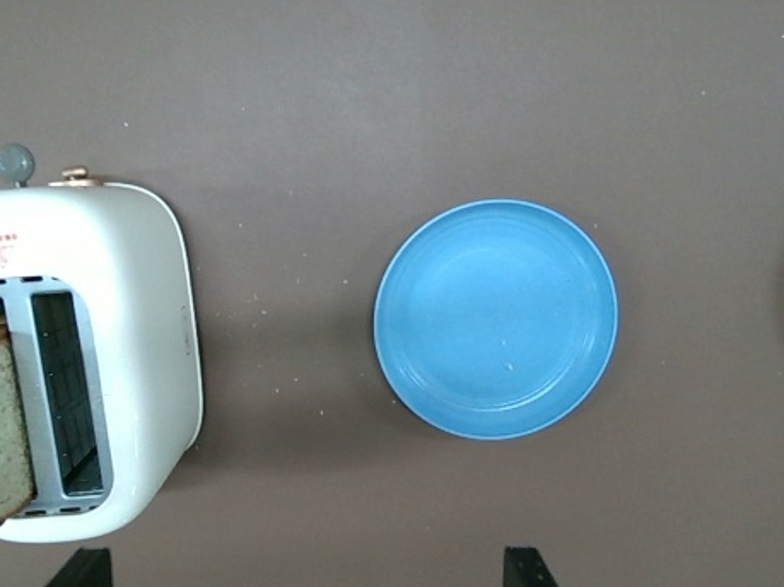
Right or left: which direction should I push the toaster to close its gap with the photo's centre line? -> right
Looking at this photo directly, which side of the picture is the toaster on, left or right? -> left
